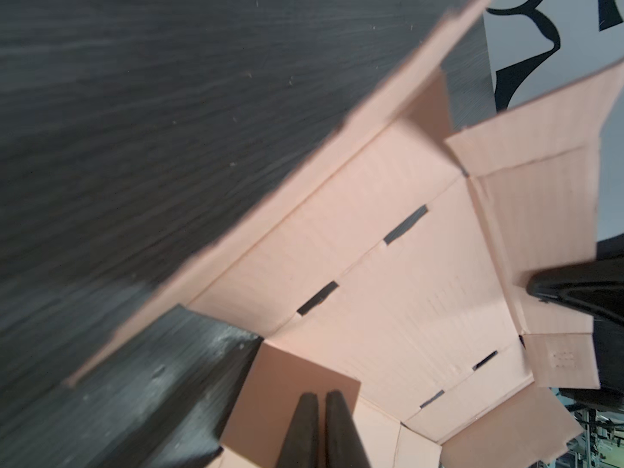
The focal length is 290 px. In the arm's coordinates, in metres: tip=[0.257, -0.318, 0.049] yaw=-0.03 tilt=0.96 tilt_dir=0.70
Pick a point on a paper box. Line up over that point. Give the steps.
Paper box: pixel (376, 267)
Going straight down, the gripper lands at: (279, 396)
Error right in the picture ≈ 0.031 m
Error up in the picture ≈ 0.045 m
Picture right, in the arm's axes = (cos(yaw), sin(yaw)) = (cos(-0.03), sin(-0.03)) = (1.000, -0.030)
Picture up, in the arm's axes = (-sin(yaw), cos(yaw)) = (0.030, 1.000)
Move = error right × picture right + error up × picture up = 0.031 × (1.000, -0.030) + 0.045 × (0.030, 1.000) = (0.032, 0.044) m
Goal = tip + move = (0.257, -0.318) + (0.032, 0.044) = (0.289, -0.274) m
Distance to move = √(0.032² + 0.044²) = 0.054 m
Lined up before the move (within 0.02 m)? 0.054 ≥ 0.02, so no
